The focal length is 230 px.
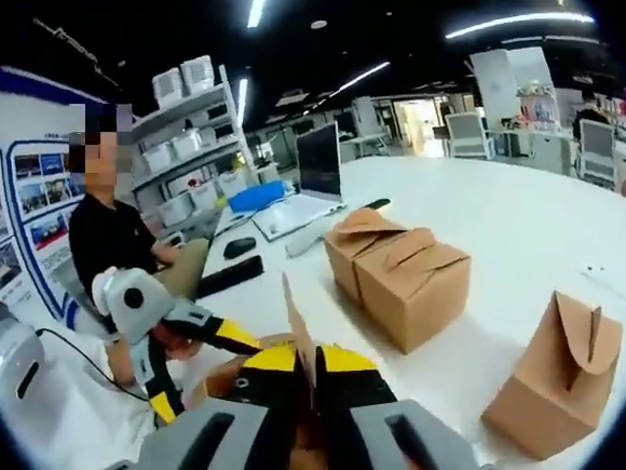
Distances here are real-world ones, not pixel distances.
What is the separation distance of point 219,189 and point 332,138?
70.66 inches

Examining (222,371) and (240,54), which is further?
(240,54)

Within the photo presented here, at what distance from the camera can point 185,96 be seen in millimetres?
1698

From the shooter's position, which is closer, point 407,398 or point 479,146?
point 407,398

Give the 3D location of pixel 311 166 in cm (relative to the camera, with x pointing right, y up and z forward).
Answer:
(-0.5, 24.9, 80.7)

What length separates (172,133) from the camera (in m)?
2.773

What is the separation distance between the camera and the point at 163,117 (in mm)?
1671

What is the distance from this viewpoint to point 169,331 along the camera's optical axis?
0.695 feet

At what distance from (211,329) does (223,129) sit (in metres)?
3.862

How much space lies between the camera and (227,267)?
52.4cm

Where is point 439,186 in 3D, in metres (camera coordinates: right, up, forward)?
(0.399, 0.154, 0.626)

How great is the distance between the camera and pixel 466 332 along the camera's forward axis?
0.195m

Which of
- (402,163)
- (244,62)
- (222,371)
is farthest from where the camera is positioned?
(244,62)

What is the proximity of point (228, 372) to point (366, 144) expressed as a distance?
5966mm

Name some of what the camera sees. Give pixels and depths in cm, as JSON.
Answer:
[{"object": "laptop", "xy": [312, 176], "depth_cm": 81.6}]

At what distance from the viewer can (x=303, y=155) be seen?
858 millimetres

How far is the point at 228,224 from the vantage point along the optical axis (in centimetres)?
96.3

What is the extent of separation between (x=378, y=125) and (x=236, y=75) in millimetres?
3811
